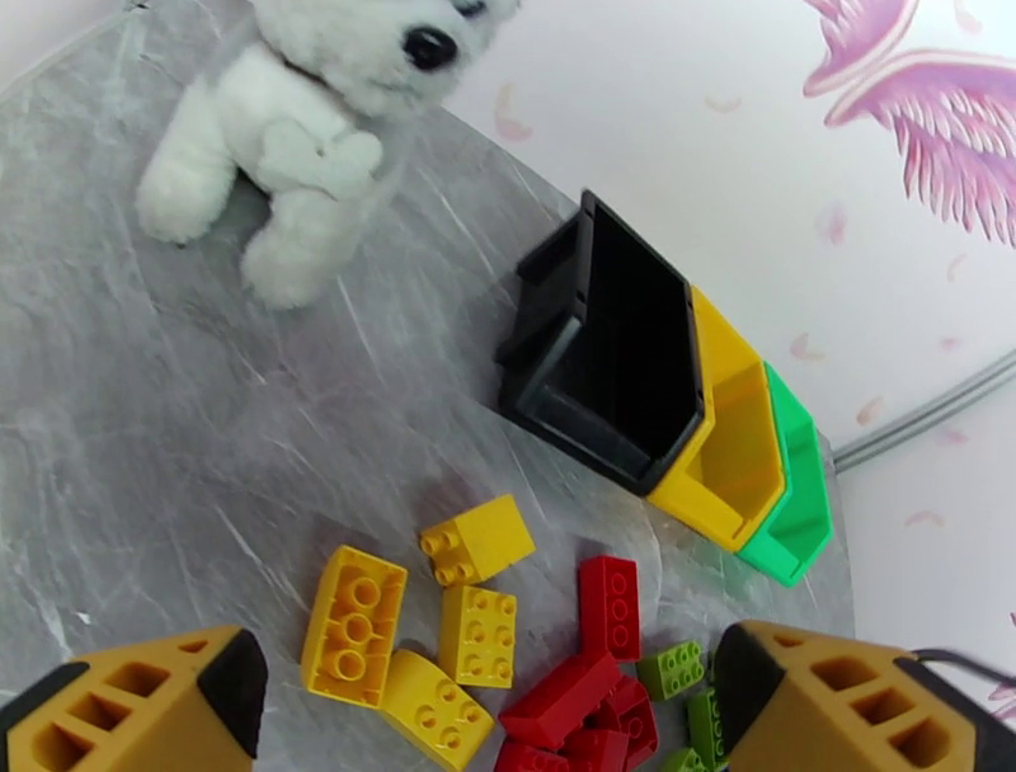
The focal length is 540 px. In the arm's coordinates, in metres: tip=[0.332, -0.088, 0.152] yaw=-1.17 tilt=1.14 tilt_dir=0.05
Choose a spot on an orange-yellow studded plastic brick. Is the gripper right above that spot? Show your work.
Orange-yellow studded plastic brick: pixel (357, 605)
Going straight down, the gripper lands at: (286, 659)
Gap right in the picture ~ 0.022 m
Gap up in the picture ~ 0.026 m
Picture right, in the arm's axes = (cos(yaw), sin(yaw)) = (cos(-1.17), sin(-1.17)) = (0.390, -0.921)
Picture up, in the arm's axes = (-sin(yaw), cos(yaw)) = (0.921, 0.390)
Move = gap right * picture right + gap up * picture up = 0.022 * (0.390, -0.921) + 0.026 * (0.921, 0.390) = (0.033, -0.010) m
Goal = tip + move = (0.332, -0.088) + (0.033, -0.010) = (0.365, -0.098) m
Distance to move = sqrt(0.033**2 + (-0.010)**2) = 0.034 m
Lined up (within 0.02 m)? 0.034 >= 0.02, so no
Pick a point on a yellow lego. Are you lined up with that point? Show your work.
Yellow lego: pixel (424, 706)
Going straight down, the gripper lands at: (286, 659)
Gap right in the picture ~ 0.057 m
Gap up in the picture ~ -0.015 m
Picture right, in the arm's axes = (cos(yaw), sin(yaw)) = (cos(-1.17), sin(-1.17)) = (0.390, -0.921)
Picture up, in the arm's axes = (-sin(yaw), cos(yaw)) = (0.921, 0.390)
Move = gap right * picture right + gap up * picture up = 0.057 * (0.390, -0.921) + (-0.015) * (0.921, 0.390) = (0.008, -0.058) m
Goal = tip + move = (0.332, -0.088) + (0.008, -0.058) = (0.340, -0.146) m
Distance to move = sqrt(0.008**2 + (-0.058)**2) = 0.059 m
Lined up (within 0.02 m)? 0.059 >= 0.02, so no
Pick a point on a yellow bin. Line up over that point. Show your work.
Yellow bin: pixel (735, 438)
Going straight down, the gripper lands at: (286, 659)
Gap right in the picture ~ 0.340 m
Gap up in the picture ~ 0.188 m
Picture right, in the arm's axes = (cos(yaw), sin(yaw)) = (cos(-1.17), sin(-1.17)) = (0.390, -0.921)
Picture up, in the arm's axes = (-sin(yaw), cos(yaw)) = (0.921, 0.390)
Move = gap right * picture right + gap up * picture up = 0.340 * (0.390, -0.921) + 0.188 * (0.921, 0.390) = (0.306, -0.240) m
Goal = tip + move = (0.332, -0.088) + (0.306, -0.240) = (0.638, -0.328) m
Distance to move = sqrt(0.306**2 + (-0.240)**2) = 0.389 m
Lined up before the move (within 0.02 m)? 0.389 >= 0.02, so no
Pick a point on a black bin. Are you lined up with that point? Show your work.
Black bin: pixel (597, 357)
Going straight down, the gripper lands at: (286, 659)
Gap right in the picture ~ 0.204 m
Gap up in the picture ~ 0.235 m
Picture right, in the arm's axes = (cos(yaw), sin(yaw)) = (cos(-1.17), sin(-1.17)) = (0.390, -0.921)
Picture up, in the arm's axes = (-sin(yaw), cos(yaw)) = (0.921, 0.390)
Move = gap right * picture right + gap up * picture up = 0.204 * (0.390, -0.921) + 0.235 * (0.921, 0.390) = (0.296, -0.096) m
Goal = tip + move = (0.332, -0.088) + (0.296, -0.096) = (0.628, -0.184) m
Distance to move = sqrt(0.296**2 + (-0.096)**2) = 0.311 m
Lined up (within 0.02 m)? 0.311 >= 0.02, so no
